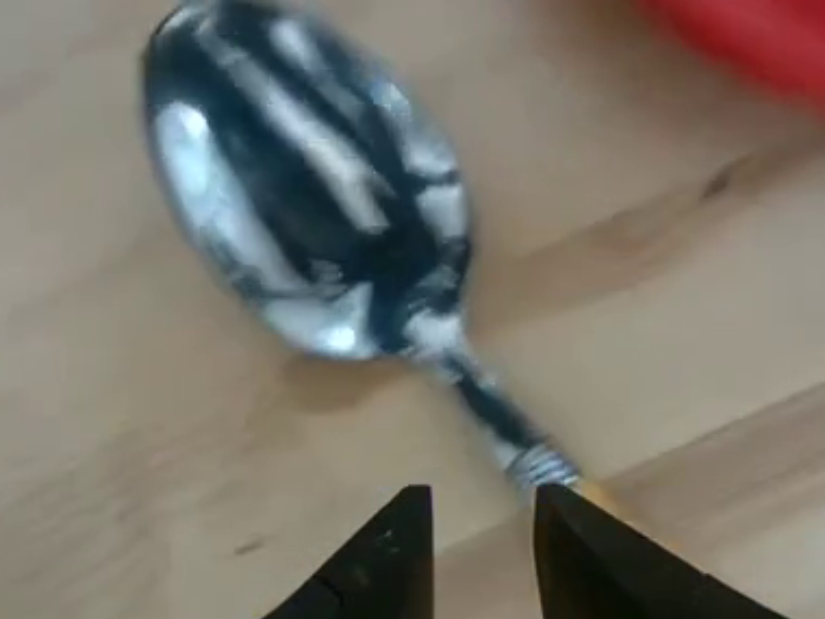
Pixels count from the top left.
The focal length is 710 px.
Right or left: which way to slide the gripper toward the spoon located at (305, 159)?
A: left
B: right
A

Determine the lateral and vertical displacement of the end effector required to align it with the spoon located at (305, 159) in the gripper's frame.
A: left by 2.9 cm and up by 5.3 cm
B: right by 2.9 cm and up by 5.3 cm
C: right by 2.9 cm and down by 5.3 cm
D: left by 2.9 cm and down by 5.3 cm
A

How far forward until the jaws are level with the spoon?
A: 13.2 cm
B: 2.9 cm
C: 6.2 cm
B

